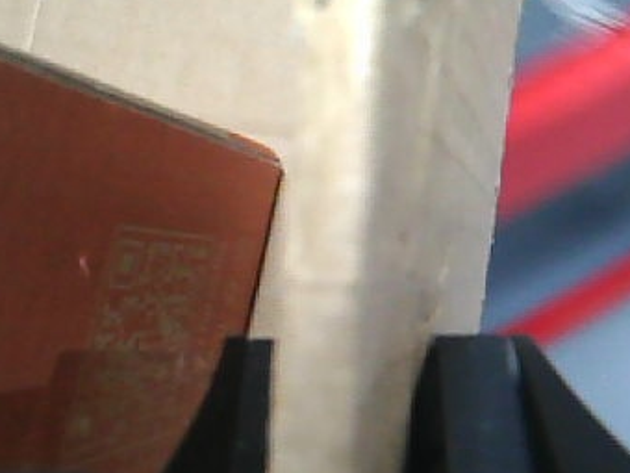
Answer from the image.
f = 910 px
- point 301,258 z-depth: 8.4 cm.
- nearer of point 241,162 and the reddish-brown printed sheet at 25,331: The reddish-brown printed sheet at 25,331.
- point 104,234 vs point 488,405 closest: Point 488,405.
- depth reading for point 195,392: 21.0 cm.
